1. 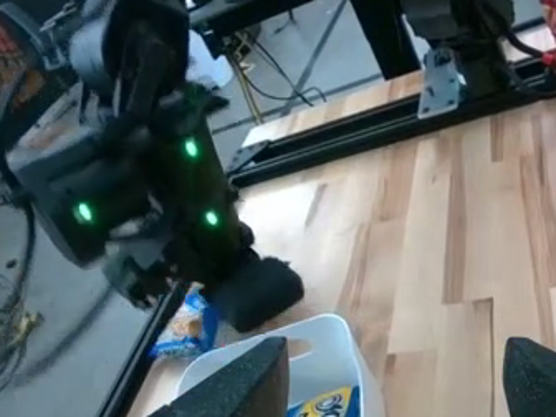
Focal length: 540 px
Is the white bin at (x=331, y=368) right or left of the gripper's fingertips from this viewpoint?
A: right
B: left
B
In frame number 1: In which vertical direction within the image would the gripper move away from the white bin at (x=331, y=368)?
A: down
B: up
B
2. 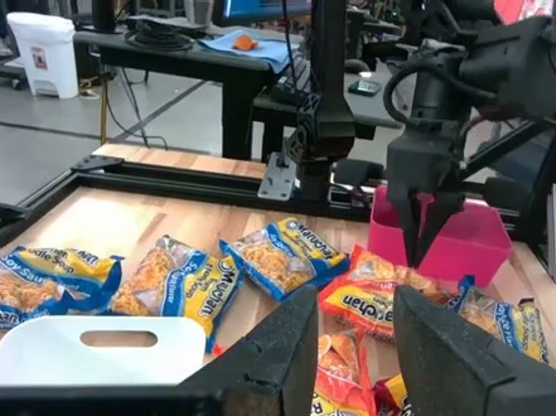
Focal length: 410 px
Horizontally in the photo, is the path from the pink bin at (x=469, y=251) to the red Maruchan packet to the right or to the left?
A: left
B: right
A
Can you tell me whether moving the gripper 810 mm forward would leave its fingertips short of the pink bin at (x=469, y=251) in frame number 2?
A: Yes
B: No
B
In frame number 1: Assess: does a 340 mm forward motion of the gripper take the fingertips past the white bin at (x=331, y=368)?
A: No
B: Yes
B
